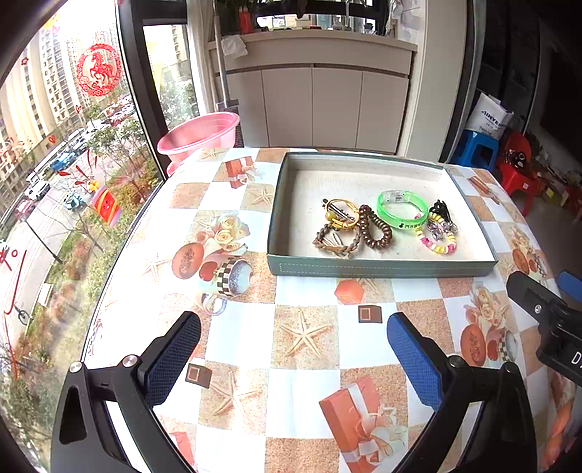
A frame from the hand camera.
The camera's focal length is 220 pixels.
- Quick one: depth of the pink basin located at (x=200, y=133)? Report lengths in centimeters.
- ~98.1 cm.
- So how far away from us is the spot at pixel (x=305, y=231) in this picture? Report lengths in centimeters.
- ~27.8 cm.
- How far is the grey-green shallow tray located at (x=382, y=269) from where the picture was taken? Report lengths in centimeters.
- ~22.0 cm.
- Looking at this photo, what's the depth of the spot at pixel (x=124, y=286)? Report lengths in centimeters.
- ~22.1 cm.
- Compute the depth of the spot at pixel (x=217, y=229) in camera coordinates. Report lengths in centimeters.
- ~28.1 cm.
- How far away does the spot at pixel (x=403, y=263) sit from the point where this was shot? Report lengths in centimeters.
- ~20.9 cm.
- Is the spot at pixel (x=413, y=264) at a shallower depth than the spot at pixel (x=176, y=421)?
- No.
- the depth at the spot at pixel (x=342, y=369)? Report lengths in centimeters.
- ~17.9 cm.
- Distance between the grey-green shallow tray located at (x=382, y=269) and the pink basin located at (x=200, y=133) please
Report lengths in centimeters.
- ~113.8 cm.
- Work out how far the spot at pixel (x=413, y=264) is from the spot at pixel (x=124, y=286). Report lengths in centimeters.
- ~33.7 cm.
